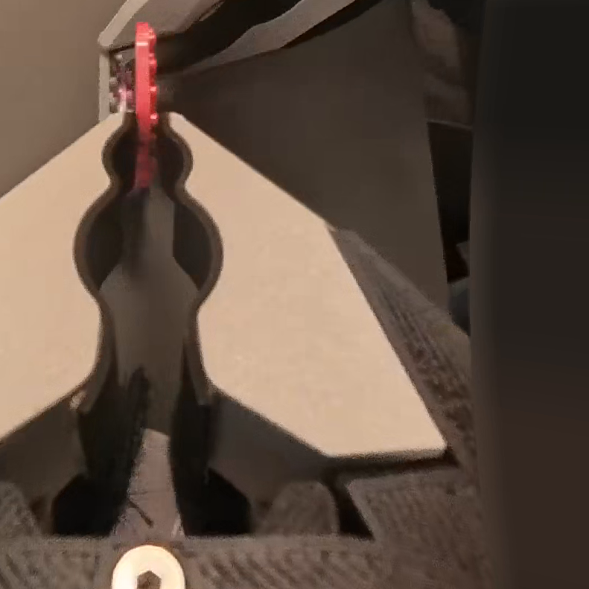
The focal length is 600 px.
**Is the point at column 430, row 265 nearer than 50cm to the camera or not? Reply YES or NO.**
YES

**Next: the point at column 267, row 314 or the red half-round studded plate at pixel column 144, row 83, which is closer to the camera? Tell me briefly.**
The point at column 267, row 314 is in front.

**Which of the point at column 89, row 145 and the point at column 255, row 153 is the camera farther from? Tell me briefly.**
The point at column 255, row 153 is further.

**Distance of the point at column 336, row 174 from the lens? Tell me briefly.**
Approximately 28.0cm.

**closer to camera: the point at column 174, row 488 or the point at column 151, row 66? Tell me briefly.**
Should be the point at column 151, row 66.

**In the actual world, the point at column 174, row 488 is how far from the red half-round studded plate at pixel column 144, row 83? Tell me briefly.**
~12.0cm

